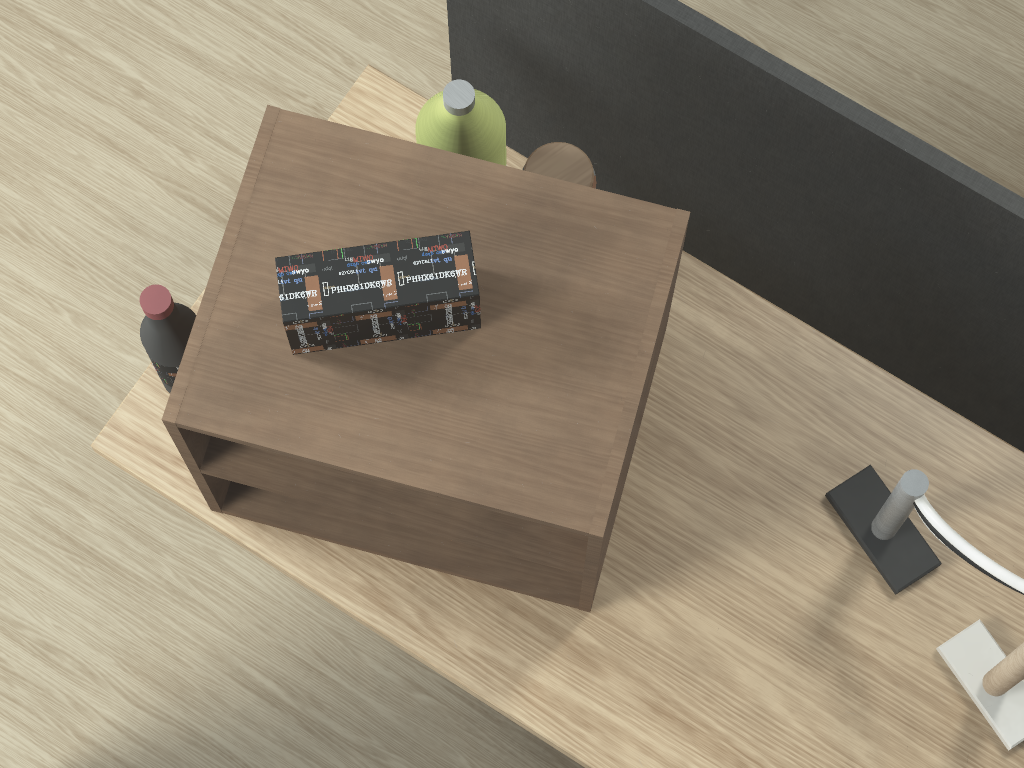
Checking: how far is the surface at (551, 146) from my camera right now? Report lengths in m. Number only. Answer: 2.23
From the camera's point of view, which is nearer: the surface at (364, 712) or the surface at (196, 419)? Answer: surface at (196, 419)
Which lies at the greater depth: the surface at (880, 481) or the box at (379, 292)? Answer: surface at (880, 481)
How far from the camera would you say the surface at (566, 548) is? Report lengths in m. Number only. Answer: 2.04
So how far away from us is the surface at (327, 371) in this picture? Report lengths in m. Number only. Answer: 1.93
